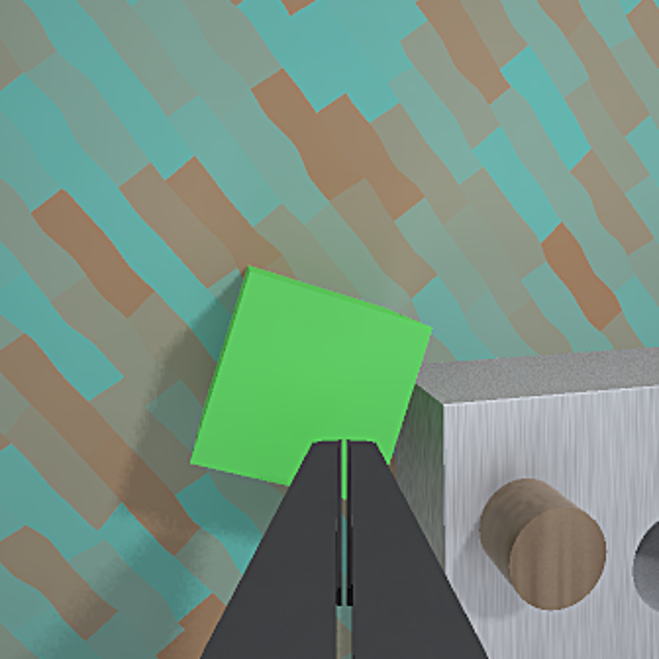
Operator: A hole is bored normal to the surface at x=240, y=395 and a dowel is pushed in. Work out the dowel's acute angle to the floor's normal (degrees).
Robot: 0
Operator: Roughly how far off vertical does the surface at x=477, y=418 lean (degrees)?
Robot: 90
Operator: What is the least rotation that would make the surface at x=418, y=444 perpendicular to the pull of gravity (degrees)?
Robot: 90
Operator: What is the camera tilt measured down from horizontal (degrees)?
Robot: 78
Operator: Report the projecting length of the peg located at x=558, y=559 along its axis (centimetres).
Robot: 2
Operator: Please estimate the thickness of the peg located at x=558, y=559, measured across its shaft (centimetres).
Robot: 3
